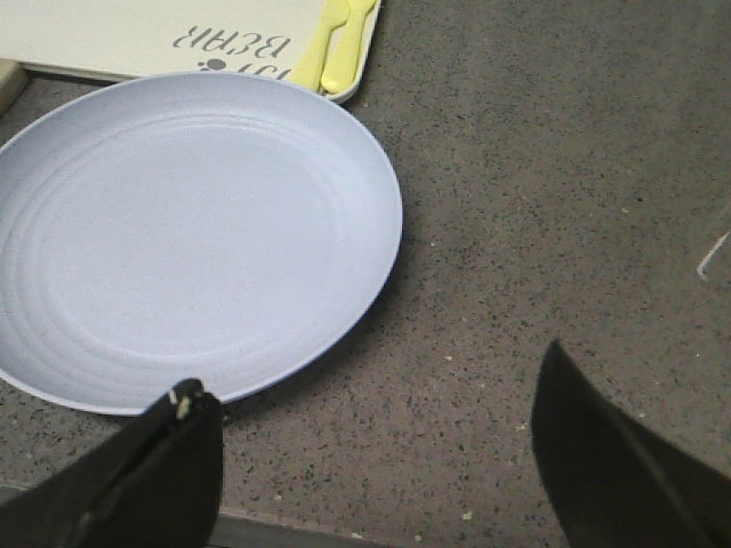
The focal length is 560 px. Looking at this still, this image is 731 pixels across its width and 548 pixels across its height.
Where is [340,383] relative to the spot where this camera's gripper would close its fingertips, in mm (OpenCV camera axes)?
(-13, 27, 152)

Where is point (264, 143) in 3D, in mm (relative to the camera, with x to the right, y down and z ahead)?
(-61, -74, 354)

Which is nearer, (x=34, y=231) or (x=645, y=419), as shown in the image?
(x=645, y=419)

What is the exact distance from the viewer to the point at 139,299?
29.1 centimetres

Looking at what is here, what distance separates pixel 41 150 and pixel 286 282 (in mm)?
163

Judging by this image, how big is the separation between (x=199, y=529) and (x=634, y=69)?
1.458ft

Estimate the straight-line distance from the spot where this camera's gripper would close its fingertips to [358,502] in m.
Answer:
0.139

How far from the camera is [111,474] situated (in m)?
0.078

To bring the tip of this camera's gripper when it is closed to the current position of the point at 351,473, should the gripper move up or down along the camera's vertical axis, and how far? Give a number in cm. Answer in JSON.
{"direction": "down", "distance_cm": 6.0}

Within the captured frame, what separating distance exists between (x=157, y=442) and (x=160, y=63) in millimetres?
379

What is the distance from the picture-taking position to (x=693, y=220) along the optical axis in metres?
0.337

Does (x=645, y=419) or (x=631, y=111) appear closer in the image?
(x=645, y=419)

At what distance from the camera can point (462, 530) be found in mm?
232

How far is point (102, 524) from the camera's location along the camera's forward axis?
0.070 meters

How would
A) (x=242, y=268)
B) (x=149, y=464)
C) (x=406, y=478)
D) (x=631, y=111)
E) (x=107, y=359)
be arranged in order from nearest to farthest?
(x=149, y=464)
(x=406, y=478)
(x=107, y=359)
(x=242, y=268)
(x=631, y=111)

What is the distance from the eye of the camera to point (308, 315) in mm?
281

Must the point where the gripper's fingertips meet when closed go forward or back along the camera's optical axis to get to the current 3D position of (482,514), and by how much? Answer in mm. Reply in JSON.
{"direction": "forward", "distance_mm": 119}

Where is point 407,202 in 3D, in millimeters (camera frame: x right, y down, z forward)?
(27, -35, 340)

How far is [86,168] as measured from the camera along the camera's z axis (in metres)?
0.336

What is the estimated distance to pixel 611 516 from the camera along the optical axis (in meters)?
0.084

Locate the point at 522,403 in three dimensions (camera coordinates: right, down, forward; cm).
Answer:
(7.5, 6.7, 26.5)

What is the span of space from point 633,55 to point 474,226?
0.228 meters

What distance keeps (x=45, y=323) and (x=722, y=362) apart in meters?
0.335

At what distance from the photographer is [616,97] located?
1.334 ft

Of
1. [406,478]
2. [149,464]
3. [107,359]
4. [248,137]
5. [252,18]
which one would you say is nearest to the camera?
[149,464]
